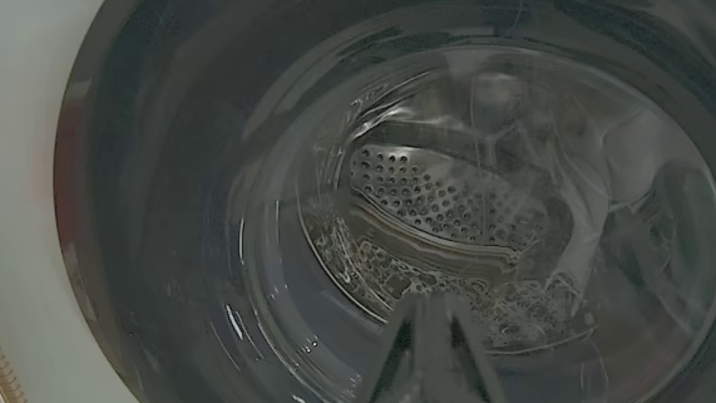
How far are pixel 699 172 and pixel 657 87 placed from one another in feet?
0.169

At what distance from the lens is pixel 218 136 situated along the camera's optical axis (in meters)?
0.360

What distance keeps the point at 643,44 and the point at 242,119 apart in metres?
0.212

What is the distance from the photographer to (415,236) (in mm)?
413

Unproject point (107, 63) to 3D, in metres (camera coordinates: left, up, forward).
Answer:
(0.126, 0.069, 0.336)

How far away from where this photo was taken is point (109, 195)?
14.35 inches

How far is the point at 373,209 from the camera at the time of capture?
0.407 metres

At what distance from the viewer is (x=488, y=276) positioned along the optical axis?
40.0 centimetres

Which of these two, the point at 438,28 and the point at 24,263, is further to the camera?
the point at 24,263

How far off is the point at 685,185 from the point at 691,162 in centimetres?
1.3

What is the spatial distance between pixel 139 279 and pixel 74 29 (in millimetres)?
144

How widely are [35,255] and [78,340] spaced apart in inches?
2.75

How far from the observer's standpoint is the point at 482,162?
37.3 centimetres

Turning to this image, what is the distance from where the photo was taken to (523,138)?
35.3cm

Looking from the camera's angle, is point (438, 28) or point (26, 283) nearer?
point (438, 28)

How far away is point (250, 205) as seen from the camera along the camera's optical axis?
0.388 metres

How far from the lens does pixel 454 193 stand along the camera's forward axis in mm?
394

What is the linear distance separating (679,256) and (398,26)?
204 mm

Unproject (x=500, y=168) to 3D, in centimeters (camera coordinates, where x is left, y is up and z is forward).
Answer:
(-8.7, 2.0, 37.1)

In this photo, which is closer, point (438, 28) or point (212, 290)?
point (438, 28)

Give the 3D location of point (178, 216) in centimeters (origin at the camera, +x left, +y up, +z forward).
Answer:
(10.5, -1.0, 37.9)
